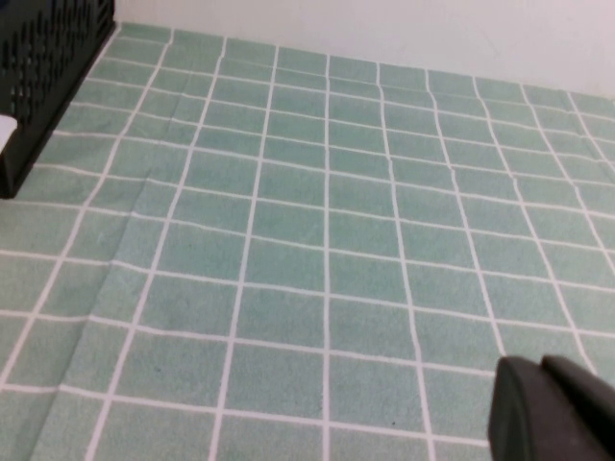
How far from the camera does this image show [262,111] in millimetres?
451

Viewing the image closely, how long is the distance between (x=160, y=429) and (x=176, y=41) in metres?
0.37

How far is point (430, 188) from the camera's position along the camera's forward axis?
41.5cm

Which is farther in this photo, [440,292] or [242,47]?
[242,47]

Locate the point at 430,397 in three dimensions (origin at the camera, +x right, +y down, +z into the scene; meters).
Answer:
(0.063, 0.077, 0.283)

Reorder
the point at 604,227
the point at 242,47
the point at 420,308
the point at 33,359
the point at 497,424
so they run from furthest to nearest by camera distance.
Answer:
the point at 242,47 → the point at 604,227 → the point at 420,308 → the point at 33,359 → the point at 497,424

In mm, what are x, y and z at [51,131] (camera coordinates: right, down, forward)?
(-162, -70, 380)

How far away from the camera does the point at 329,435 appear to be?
0.846 feet

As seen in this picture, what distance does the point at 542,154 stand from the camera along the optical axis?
18.90 inches

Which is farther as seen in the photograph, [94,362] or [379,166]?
[379,166]

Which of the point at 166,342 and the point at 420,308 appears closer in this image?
the point at 166,342

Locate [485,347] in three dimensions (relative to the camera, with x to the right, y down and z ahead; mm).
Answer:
(99, 59, 313)

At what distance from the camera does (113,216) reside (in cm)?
33.5

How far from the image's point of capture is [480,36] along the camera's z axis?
0.54 meters

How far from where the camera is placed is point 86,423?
24.2 centimetres

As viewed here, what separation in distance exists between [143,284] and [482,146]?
30.2 cm

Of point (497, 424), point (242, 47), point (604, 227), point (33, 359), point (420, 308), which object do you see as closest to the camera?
point (497, 424)

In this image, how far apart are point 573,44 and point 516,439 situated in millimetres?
546

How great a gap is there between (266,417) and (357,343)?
65 mm

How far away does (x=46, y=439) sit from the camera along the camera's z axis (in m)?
0.23

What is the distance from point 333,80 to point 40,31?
24.9 centimetres

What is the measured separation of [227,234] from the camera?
34.1cm
